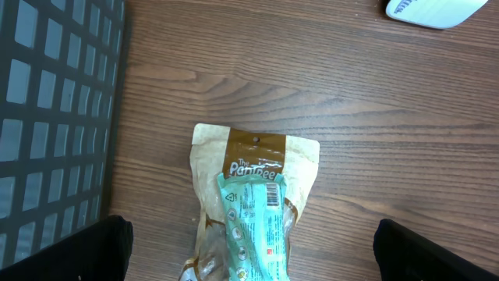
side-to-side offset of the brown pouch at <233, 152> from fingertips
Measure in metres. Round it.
0.02 m to the left

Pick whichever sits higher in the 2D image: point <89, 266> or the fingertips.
The fingertips

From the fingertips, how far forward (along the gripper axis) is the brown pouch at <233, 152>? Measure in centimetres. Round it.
About 19 cm

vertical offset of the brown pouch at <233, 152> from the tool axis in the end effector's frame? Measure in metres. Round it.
0.07 m down

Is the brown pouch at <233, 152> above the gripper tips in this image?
Yes

